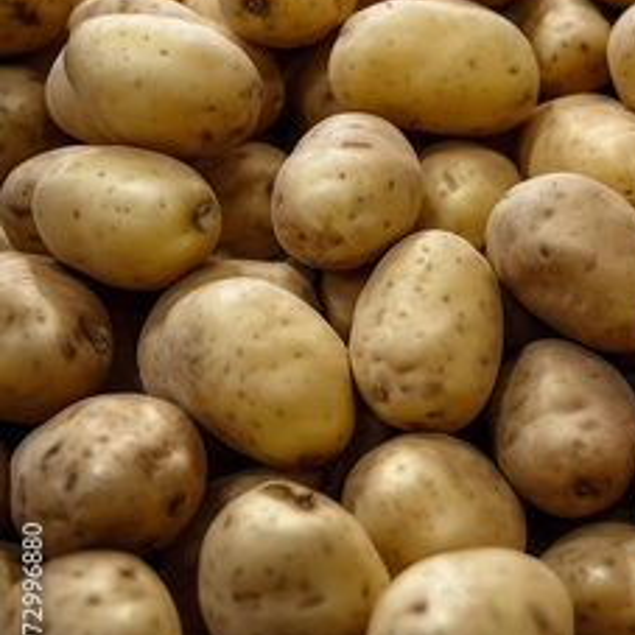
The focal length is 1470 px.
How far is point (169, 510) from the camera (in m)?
0.654
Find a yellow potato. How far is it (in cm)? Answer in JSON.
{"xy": [253, 367], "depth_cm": 67.4}
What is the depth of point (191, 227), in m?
0.712
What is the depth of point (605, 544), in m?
0.687
